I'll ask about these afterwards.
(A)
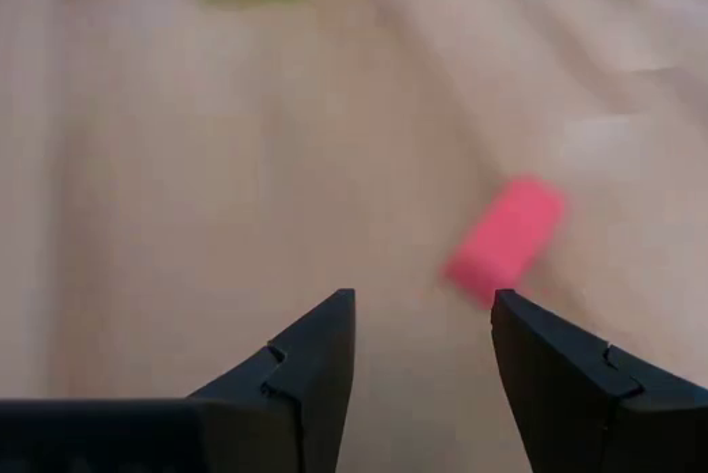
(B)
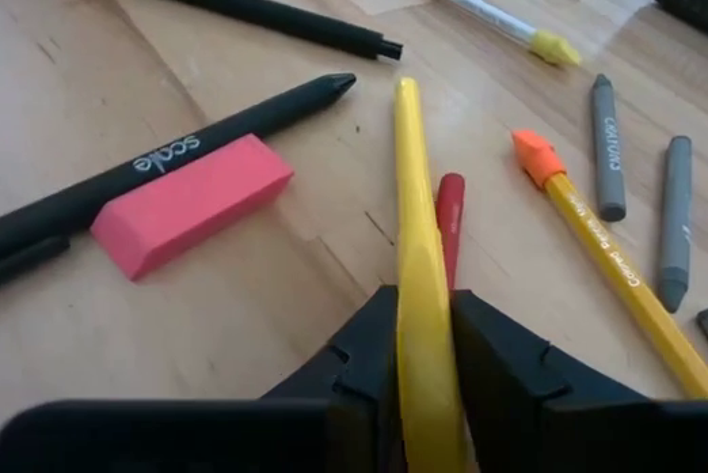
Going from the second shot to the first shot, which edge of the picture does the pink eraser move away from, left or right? left
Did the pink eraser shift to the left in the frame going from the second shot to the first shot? no
